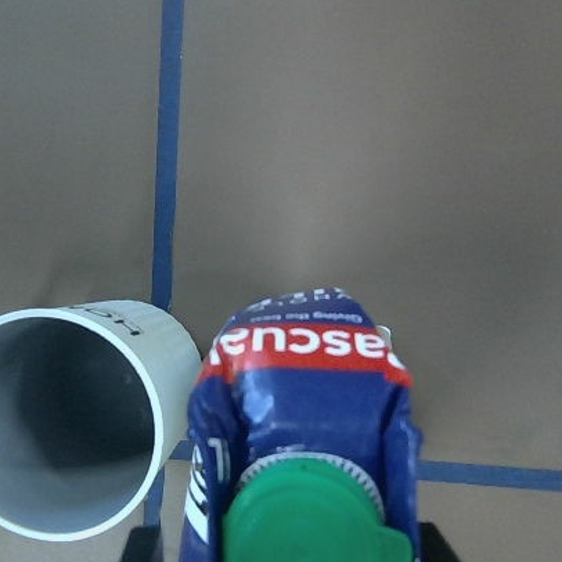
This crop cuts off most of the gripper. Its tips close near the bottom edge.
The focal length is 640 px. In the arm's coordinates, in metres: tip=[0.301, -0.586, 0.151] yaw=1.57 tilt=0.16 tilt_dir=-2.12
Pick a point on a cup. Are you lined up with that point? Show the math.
Cup: pixel (54, 407)
Where the gripper would land: (281, 557)
Gap right in the picture: about -0.117 m
Gap up in the picture: about 0.015 m
Picture right, in the arm's axes = (cos(yaw), sin(yaw)) = (cos(1.57), sin(1.57)) = (0.001, 1.000)
Picture up, in the arm's axes = (-sin(yaw), cos(yaw)) = (-1.000, 0.001)
Move = gap right * picture right + gap up * picture up = -0.117 * (0.001, 1.000) + 0.015 * (-1.000, 0.001) = (-0.015, -0.117) m
Goal = tip + move = (0.301, -0.586) + (-0.015, -0.117) = (0.286, -0.703) m
Distance to move = sqrt((-0.015)^2 + (-0.117)^2) = 0.118 m
Lined up (within 0.02 m)? 0.118 >= 0.02, so no
